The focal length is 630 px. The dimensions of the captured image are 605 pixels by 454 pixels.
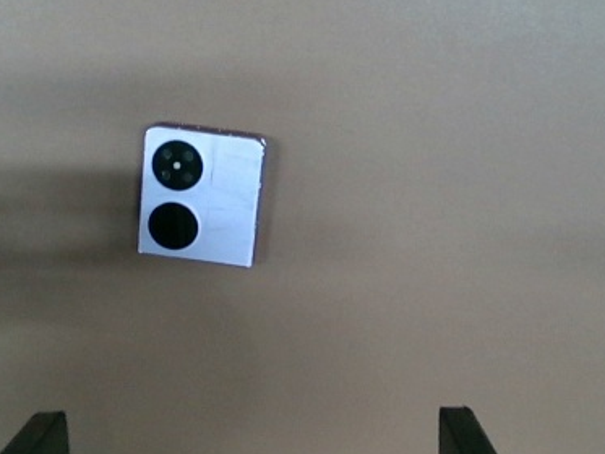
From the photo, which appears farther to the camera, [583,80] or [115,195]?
[115,195]

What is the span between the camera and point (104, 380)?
45.2 cm

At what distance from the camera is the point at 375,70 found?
1.232 feet

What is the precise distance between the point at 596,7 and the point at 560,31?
2.3 centimetres

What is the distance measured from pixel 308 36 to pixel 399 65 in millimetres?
57

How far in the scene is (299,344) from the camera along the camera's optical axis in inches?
17.16

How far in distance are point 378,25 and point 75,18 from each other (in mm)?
184

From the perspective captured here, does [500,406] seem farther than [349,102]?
Yes

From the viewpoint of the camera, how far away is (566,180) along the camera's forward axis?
1.282 feet

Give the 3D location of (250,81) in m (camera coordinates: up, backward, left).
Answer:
(0.089, -0.382, 0.032)

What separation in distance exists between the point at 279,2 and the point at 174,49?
0.07 m

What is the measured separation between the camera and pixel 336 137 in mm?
390

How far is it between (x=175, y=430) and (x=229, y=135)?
22.5 cm

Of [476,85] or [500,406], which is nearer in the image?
[476,85]

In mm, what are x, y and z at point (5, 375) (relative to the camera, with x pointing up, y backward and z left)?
(-107, -455, 215)

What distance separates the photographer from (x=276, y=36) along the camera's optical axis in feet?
1.22

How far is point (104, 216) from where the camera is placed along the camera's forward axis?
0.41m

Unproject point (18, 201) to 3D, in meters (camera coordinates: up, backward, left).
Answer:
(0.017, -0.413, 0.189)

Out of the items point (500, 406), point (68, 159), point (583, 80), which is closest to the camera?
point (583, 80)

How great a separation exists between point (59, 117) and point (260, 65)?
5.26 inches

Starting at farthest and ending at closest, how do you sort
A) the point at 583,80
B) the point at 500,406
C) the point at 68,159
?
the point at 500,406 → the point at 68,159 → the point at 583,80

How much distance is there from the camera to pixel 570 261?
0.41m

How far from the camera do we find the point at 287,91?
38.2cm
